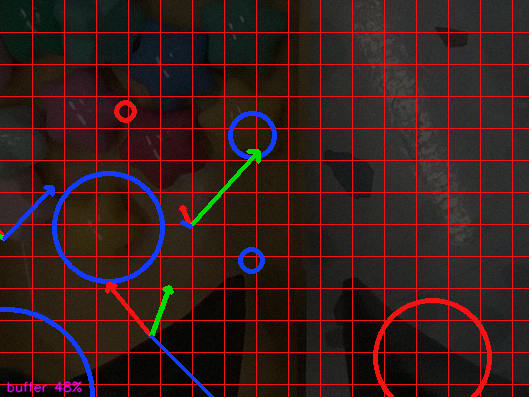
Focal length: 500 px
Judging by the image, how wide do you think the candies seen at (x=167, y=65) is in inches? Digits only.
0.9

